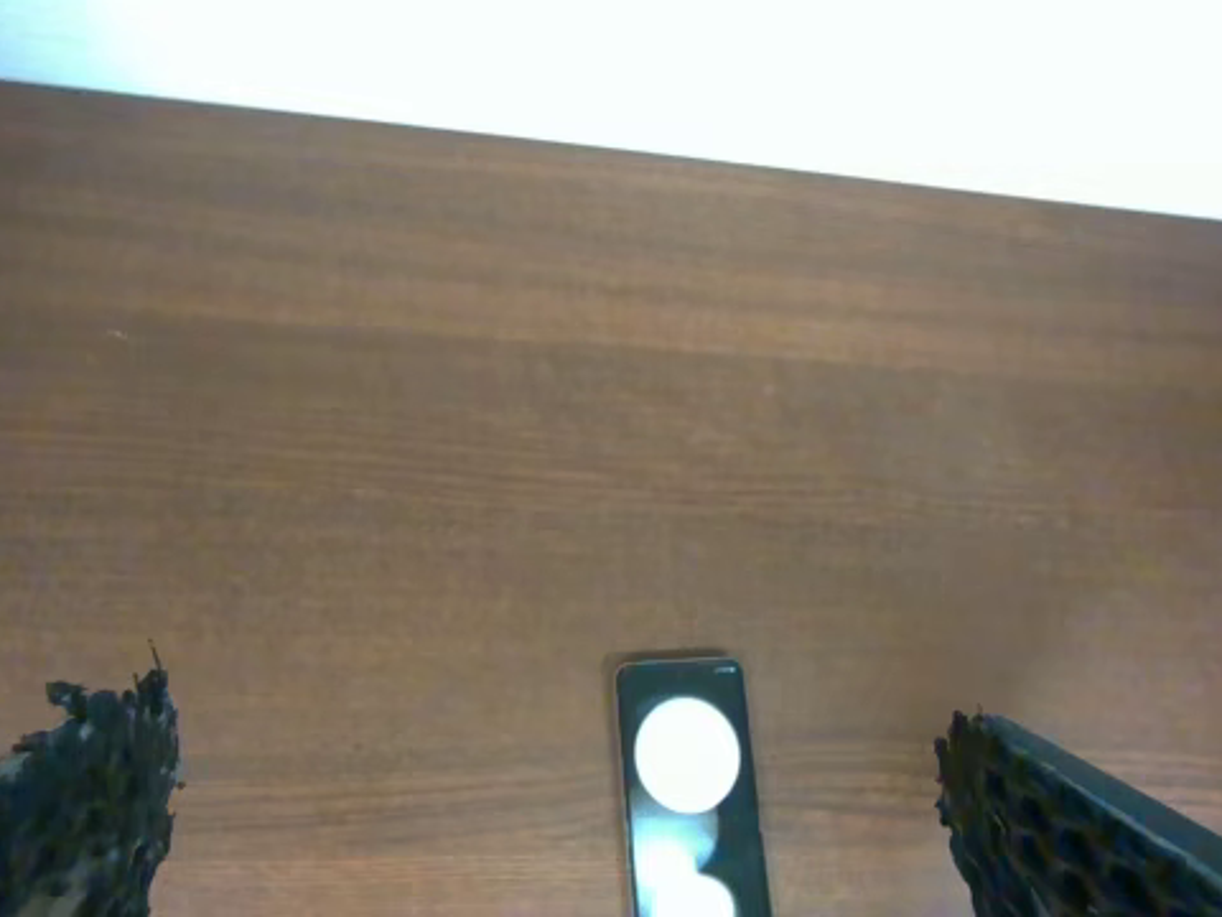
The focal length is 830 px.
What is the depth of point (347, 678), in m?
0.417
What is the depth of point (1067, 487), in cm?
53.5
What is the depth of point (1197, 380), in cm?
58.6
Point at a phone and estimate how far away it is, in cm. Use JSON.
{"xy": [696, 854], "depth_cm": 41.5}
